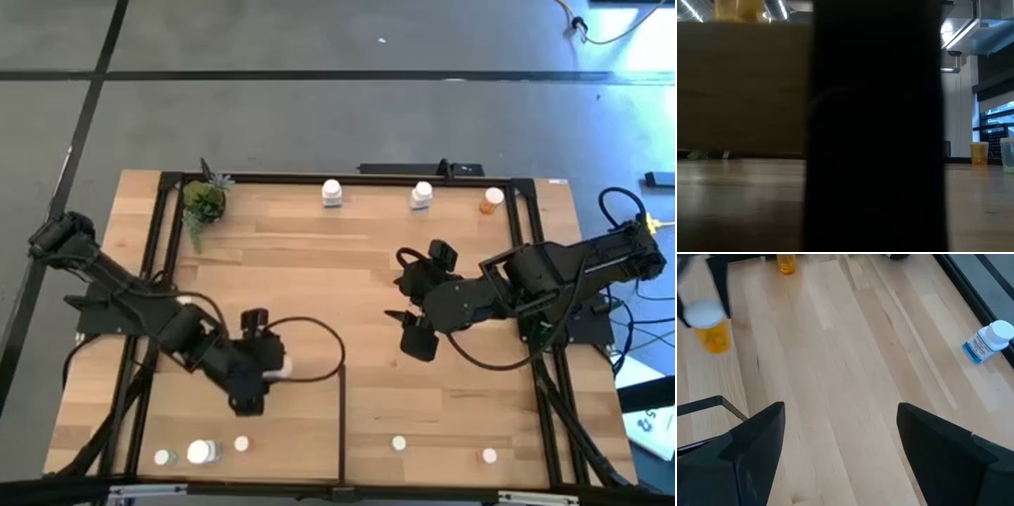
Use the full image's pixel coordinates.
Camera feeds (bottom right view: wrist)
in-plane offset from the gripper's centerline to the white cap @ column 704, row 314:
Left: 14.7 cm, then up: 2.1 cm.
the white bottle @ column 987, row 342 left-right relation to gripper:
Right.
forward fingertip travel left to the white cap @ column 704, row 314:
18.9 cm.
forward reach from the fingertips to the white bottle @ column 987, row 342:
32.0 cm.
